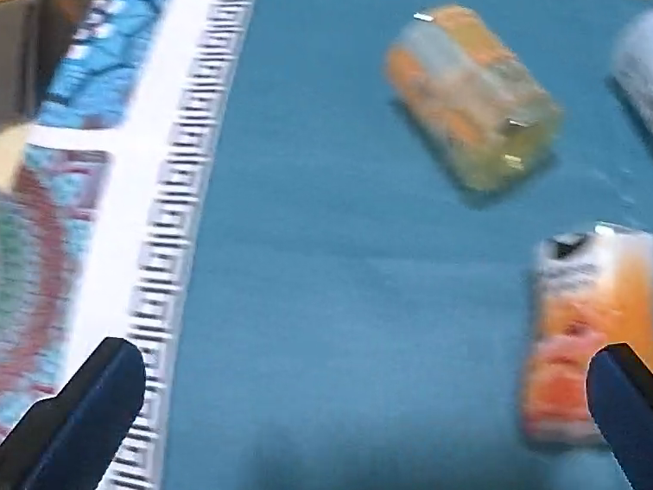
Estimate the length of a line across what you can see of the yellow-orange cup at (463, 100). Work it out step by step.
Actual size ≈ 5.9 cm
Edges: (423, 130), (519, 60)
Size in pixels = √((519 − 423)² + (130 − 60)²) = 119 px
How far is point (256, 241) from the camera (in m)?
0.265
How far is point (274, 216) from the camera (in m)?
0.271
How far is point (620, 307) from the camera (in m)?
0.189
